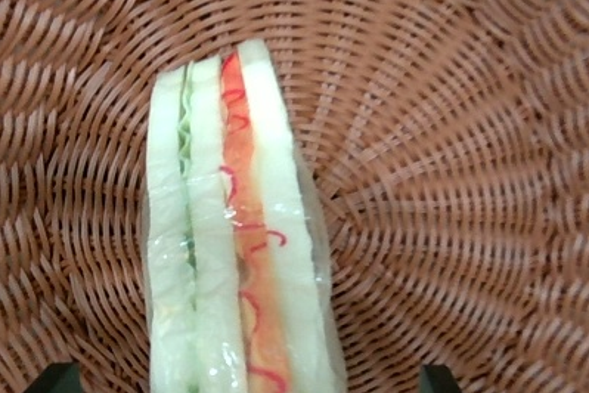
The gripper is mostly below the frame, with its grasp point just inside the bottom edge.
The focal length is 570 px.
Shift the hand to face the triangular white-bread sandwich near 316,368: how much over and up or down? (Unit: inches)
0.7 inches right, then 0.3 inches up
Fingertips: closer than 10 inches to the basket near 490,90? Write 1 for yes and 0 for no.
1
